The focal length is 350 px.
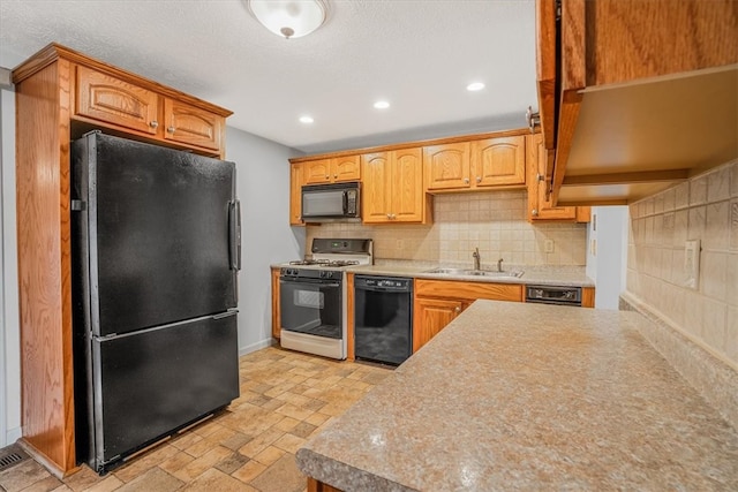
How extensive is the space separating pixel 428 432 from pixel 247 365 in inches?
119

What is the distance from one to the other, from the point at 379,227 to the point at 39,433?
298 centimetres

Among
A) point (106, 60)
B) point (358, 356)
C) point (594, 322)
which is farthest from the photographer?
point (358, 356)

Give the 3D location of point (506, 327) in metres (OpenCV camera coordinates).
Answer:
(0.47, 0.28, 1.19)

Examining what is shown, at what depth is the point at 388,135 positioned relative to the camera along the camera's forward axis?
356 cm

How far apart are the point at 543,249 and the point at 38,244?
350 cm

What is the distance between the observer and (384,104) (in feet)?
8.94

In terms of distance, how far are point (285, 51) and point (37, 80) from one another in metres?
1.25

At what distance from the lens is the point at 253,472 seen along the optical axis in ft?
5.80

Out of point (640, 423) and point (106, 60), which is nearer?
point (640, 423)

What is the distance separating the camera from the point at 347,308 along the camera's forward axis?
3301 mm

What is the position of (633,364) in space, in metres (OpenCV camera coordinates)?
(0.63, 0.28, 0.84)

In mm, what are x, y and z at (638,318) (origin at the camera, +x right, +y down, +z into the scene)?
(877, 237, 1145)

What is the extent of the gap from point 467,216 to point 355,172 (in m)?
1.20

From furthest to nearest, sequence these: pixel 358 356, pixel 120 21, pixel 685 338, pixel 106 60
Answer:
pixel 358 356, pixel 106 60, pixel 120 21, pixel 685 338

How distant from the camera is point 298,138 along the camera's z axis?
368 centimetres

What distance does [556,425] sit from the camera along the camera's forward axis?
0.57m

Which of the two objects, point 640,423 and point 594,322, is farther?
point 594,322

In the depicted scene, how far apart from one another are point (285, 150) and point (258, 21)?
2352 millimetres

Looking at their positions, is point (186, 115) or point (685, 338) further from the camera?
point (186, 115)

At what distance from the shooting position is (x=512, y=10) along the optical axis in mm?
1621

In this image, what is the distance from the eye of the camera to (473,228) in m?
3.41

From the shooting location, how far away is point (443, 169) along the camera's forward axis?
3.21m
